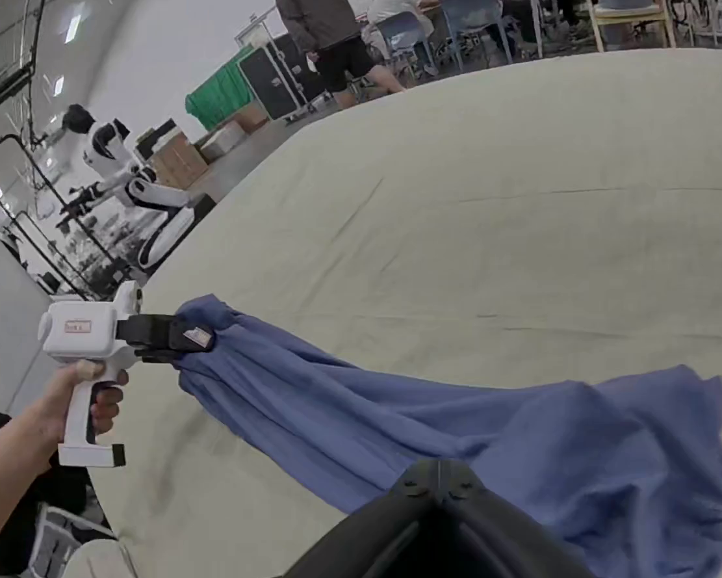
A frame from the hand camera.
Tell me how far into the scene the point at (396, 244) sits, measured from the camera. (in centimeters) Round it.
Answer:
The camera is 52 centimeters from the point at (396, 244).
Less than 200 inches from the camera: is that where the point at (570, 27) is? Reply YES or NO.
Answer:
YES
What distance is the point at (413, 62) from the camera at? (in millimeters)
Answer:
Maybe 3576 millimeters.
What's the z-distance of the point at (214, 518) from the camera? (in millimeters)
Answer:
The camera is 348 millimeters from the point at (214, 518).
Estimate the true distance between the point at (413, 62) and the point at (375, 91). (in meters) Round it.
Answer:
Roughly 0.54 meters.
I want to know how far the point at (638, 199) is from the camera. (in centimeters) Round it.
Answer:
I'd estimate 34 centimeters.
